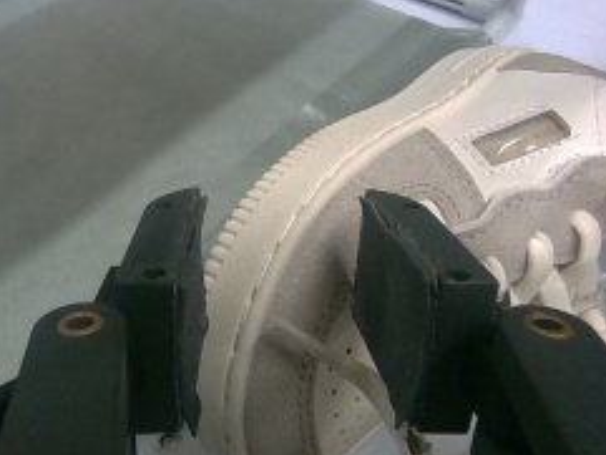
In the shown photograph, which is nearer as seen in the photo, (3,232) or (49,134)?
(3,232)

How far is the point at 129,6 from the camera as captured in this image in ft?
0.937

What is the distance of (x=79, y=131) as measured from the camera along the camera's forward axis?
0.224 meters

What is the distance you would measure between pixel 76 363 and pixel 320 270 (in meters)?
0.050

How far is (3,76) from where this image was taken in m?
0.245

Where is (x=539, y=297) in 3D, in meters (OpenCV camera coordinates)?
(0.048, 0.015, 0.120)

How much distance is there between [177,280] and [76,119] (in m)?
0.185

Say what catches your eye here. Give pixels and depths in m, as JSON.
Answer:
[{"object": "sneaker", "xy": [453, 154], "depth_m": 0.115}]

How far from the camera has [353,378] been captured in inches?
4.10

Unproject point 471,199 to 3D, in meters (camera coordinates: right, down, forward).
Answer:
(0.031, -0.005, 0.108)

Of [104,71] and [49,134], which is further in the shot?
[104,71]

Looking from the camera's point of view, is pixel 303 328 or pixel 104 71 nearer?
pixel 303 328

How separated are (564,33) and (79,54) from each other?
0.239 m

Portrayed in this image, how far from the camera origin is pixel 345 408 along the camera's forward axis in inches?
4.54

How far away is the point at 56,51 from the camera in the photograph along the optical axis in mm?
259

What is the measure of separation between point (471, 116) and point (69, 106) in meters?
0.179

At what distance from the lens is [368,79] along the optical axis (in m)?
0.252

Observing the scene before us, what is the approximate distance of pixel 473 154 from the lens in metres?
0.116
